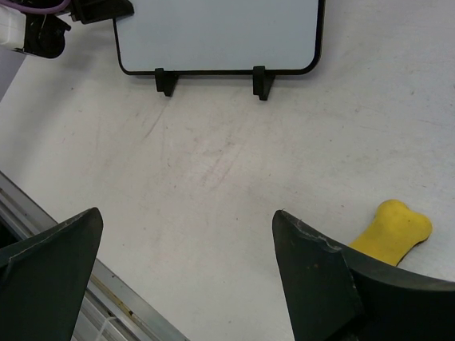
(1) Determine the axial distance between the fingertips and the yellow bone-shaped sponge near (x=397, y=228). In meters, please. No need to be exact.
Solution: around 0.05 m
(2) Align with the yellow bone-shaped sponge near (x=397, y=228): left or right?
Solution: right
